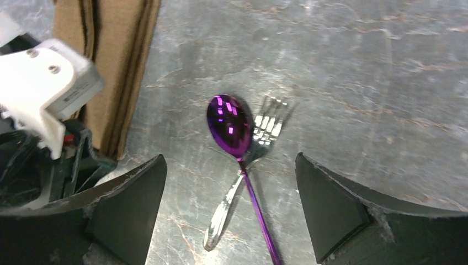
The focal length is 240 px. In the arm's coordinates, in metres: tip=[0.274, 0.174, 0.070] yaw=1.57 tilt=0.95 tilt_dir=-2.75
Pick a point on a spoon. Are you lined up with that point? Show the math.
Spoon: at (229, 124)
Spot straight below the gripper: (263, 150)
Offset right in the image ~ -0.022 m
Offset up in the image ~ 0.022 m
Image right, in the arm's axes = (cos(yaw), sin(yaw)) = (cos(1.57), sin(1.57)) = (0.001, 1.000)
Image up, in the arm's axes = (-sin(yaw), cos(yaw)) = (-1.000, 0.001)
Move = offset right * image right + offset up * image up = -0.022 * (0.001, 1.000) + 0.022 * (-1.000, 0.001) = (-0.022, -0.022) m
Target = tip + move = (0.274, 0.174) + (-0.022, -0.022) = (0.252, 0.152) m
Length of the move = sqrt((-0.022)**2 + (-0.022)**2) = 0.031 m
Lined up (within 0.02 m)? 0.031 >= 0.02, so no
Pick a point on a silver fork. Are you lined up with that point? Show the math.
Silver fork: at (270, 117)
Spot straight below the gripper: (263, 150)
Offset right in the image ~ 0.005 m
Offset up in the image ~ 0.028 m
Image right, in the arm's axes = (cos(yaw), sin(yaw)) = (cos(1.57), sin(1.57)) = (0.001, 1.000)
Image up, in the arm's axes = (-sin(yaw), cos(yaw)) = (-1.000, 0.001)
Move = offset right * image right + offset up * image up = 0.005 * (0.001, 1.000) + 0.028 * (-1.000, 0.001) = (-0.028, 0.005) m
Target = tip + move = (0.274, 0.174) + (-0.028, 0.005) = (0.246, 0.179) m
Length of the move = sqrt((-0.028)**2 + 0.005**2) = 0.028 m
Lined up (within 0.02 m)? 0.028 >= 0.02, so no
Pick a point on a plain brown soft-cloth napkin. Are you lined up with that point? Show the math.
Plain brown soft-cloth napkin: at (104, 27)
Spot straight below the gripper: (263, 150)
Offset right in the image ~ -0.192 m
Offset up in the image ~ 0.135 m
Image right, in the arm's axes = (cos(yaw), sin(yaw)) = (cos(1.57), sin(1.57)) = (0.001, 1.000)
Image up, in the arm's axes = (-sin(yaw), cos(yaw)) = (-1.000, 0.001)
Move = offset right * image right + offset up * image up = -0.192 * (0.001, 1.000) + 0.135 * (-1.000, 0.001) = (-0.135, -0.192) m
Target = tip + move = (0.274, 0.174) + (-0.135, -0.192) = (0.139, -0.018) m
Length of the move = sqrt((-0.135)**2 + (-0.192)**2) = 0.235 m
Lined up (within 0.02 m)? 0.235 >= 0.02, so no
